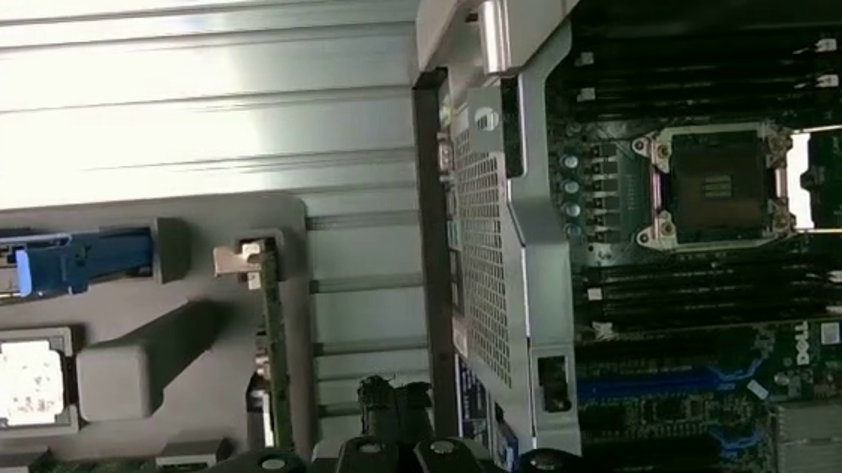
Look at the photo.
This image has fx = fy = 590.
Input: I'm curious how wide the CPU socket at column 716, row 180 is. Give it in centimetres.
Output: My estimate is 8.2cm.
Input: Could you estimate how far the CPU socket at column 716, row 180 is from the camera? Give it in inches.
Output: Roughly 14.0in from the viewpoint.
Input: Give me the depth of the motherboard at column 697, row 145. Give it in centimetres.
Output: Approximately 35.4cm.
